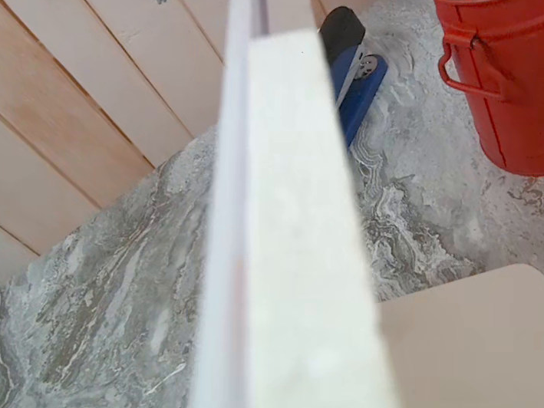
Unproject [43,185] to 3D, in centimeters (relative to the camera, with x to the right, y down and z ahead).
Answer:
(-20.2, -1.8, 55.8)

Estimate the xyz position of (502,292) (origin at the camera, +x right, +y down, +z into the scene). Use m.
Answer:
(0.119, 0.043, 0.248)

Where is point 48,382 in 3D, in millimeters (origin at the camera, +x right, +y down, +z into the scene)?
(-149, 117, 423)

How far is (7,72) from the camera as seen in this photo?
51.0 centimetres

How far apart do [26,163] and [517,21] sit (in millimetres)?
462

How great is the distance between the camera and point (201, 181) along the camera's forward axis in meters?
0.491

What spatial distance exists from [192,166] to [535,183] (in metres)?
0.324

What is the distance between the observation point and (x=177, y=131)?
1.878 feet

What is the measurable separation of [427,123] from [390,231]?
0.095m

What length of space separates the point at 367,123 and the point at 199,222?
15.6 cm

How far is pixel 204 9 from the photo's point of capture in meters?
0.525

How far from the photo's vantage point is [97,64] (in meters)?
0.525

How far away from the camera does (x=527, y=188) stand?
0.932ft

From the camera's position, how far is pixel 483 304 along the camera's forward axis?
9.83 inches

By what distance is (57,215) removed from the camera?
0.574m

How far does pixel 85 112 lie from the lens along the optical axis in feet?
1.770
